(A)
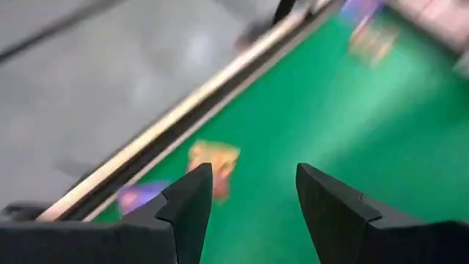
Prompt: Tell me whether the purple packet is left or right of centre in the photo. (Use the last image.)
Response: left

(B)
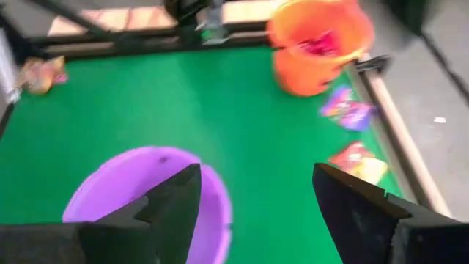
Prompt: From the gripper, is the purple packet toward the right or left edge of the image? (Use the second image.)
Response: right

